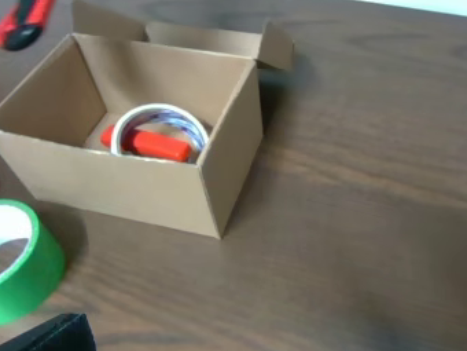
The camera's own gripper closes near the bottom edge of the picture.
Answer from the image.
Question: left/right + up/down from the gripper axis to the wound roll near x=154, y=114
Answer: left: 0.146 meters and down: 0.049 meters

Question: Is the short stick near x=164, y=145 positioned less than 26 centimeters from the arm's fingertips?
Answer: no

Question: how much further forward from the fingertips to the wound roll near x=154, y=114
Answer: roughly 0.348 meters

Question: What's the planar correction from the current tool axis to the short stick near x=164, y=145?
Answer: left: 0.132 meters and down: 0.071 meters

